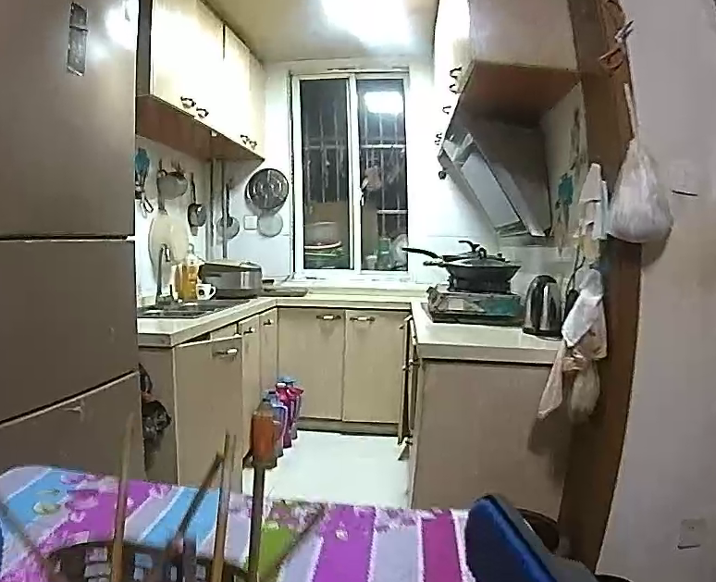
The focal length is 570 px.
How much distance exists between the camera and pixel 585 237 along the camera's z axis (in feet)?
4.98

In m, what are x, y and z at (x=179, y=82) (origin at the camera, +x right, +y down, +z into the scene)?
(-0.707, -0.892, 2.195)

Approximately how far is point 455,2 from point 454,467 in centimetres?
161.2

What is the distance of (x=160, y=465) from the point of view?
1.83 meters

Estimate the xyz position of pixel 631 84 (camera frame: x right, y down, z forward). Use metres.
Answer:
(0.760, -0.559, 1.338)

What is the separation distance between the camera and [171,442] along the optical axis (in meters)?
1.82

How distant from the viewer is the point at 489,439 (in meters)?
1.72

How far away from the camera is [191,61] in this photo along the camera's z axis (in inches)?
91.96

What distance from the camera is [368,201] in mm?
3771

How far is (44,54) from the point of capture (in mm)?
973

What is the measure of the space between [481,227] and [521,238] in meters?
0.85

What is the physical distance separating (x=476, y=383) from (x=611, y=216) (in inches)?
25.80

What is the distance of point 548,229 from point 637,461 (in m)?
1.09

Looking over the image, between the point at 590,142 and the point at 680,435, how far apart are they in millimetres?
872

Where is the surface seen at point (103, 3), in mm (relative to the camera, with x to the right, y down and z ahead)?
(-571, -721, 1153)

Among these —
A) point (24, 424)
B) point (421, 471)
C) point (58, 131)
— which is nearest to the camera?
point (24, 424)

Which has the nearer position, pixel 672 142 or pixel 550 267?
pixel 672 142

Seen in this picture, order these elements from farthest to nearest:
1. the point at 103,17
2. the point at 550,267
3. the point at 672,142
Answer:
the point at 550,267 → the point at 672,142 → the point at 103,17

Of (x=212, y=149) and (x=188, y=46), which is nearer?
(x=188, y=46)

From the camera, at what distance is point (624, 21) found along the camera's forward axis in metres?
1.32

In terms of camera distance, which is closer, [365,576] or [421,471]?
[365,576]

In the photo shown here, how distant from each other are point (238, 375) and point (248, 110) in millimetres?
1792

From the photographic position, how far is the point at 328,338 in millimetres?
3235
